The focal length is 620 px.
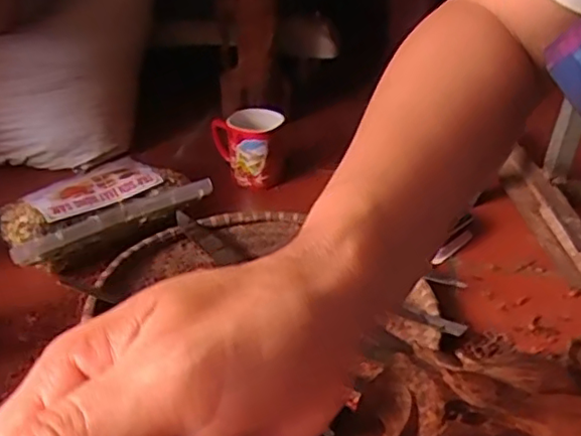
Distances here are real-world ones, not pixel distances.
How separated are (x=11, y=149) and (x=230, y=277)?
83.2 cm

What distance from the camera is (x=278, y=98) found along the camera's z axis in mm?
1049

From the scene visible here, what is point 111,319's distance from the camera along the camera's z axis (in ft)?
0.55

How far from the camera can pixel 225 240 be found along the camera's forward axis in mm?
728

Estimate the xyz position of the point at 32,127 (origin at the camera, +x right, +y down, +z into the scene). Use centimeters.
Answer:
(-36.5, -12.8, 87.8)

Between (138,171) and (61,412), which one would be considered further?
(138,171)

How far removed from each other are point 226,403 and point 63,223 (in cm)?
57.8

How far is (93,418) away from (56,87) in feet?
2.70

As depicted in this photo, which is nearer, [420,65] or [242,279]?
[242,279]

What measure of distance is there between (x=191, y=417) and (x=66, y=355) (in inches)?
1.55

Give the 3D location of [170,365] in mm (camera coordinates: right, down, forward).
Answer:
(-28, 35, 146)

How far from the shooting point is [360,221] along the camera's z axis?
0.672 feet

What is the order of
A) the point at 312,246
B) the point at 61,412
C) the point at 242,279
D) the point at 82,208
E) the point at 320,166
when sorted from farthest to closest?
the point at 320,166 > the point at 82,208 > the point at 312,246 > the point at 242,279 > the point at 61,412

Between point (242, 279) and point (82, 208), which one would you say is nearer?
point (242, 279)

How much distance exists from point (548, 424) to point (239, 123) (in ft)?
2.07

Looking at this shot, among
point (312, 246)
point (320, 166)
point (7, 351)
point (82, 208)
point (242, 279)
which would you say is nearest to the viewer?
point (242, 279)

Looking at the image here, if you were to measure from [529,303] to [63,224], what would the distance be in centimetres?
50.3

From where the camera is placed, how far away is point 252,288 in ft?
0.56

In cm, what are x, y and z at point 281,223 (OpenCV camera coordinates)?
(-1.1, 0.6, 74.9)

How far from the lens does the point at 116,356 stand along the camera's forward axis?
159 mm

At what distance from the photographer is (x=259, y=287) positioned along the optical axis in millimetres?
172

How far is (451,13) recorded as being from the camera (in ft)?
1.06

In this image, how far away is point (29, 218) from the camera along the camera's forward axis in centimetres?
69.0
